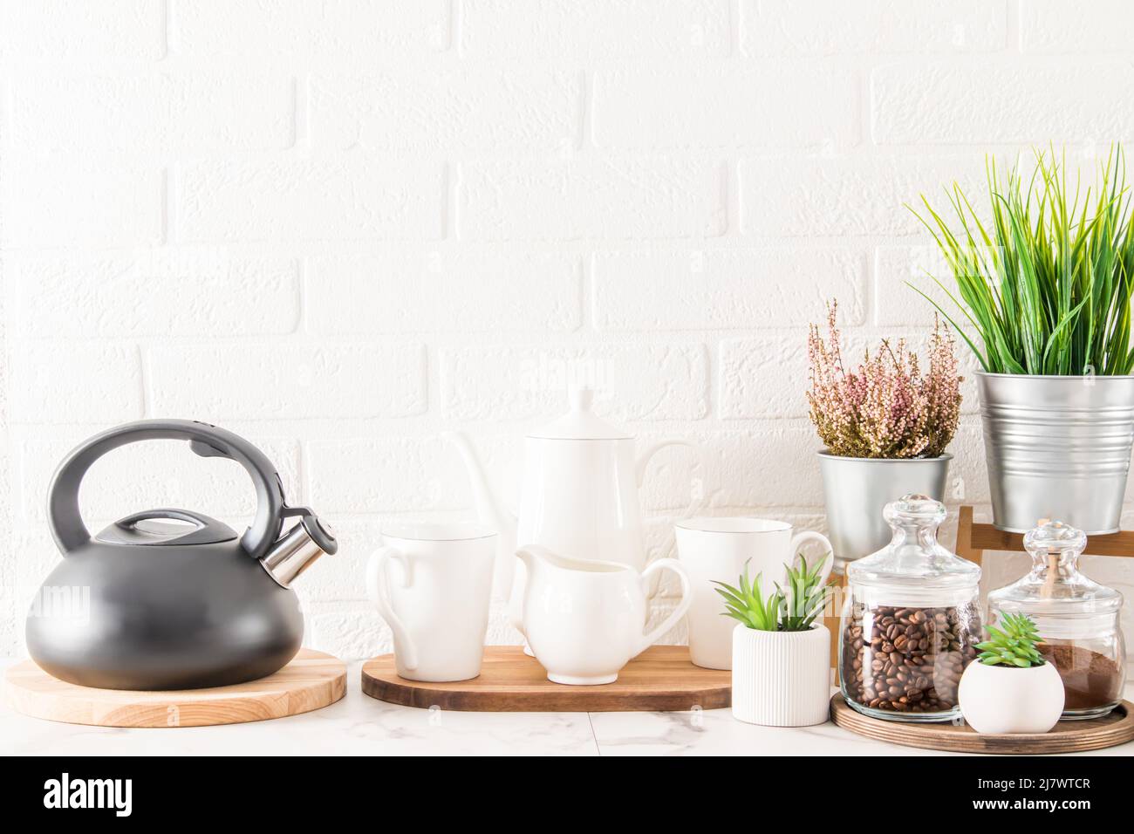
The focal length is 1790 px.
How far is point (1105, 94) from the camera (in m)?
1.562
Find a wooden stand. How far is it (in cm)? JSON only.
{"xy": [549, 697], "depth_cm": 137.4}
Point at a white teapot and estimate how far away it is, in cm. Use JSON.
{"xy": [568, 493], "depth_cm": 146.7}
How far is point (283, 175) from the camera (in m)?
1.548
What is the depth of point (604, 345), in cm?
156.2
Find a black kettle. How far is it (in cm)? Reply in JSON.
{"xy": [173, 578], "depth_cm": 134.1}
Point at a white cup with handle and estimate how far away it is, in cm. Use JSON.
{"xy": [727, 565], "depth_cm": 143.6}
